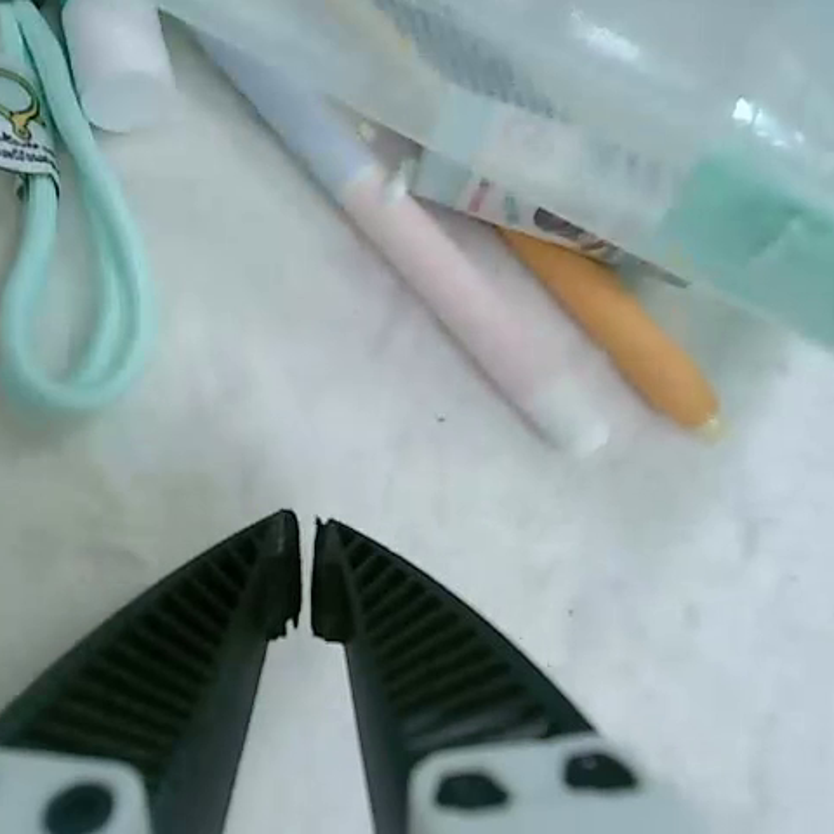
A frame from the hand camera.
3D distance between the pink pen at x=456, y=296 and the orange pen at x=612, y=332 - 1.3 in
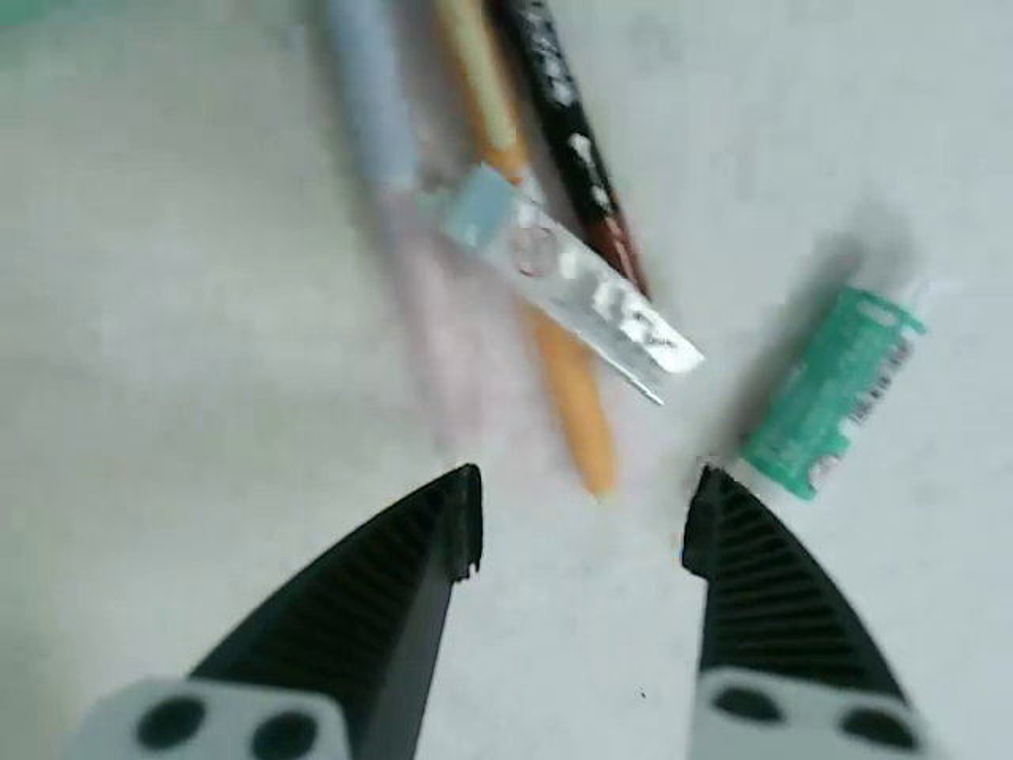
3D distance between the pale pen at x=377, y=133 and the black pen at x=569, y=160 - 1.6 in
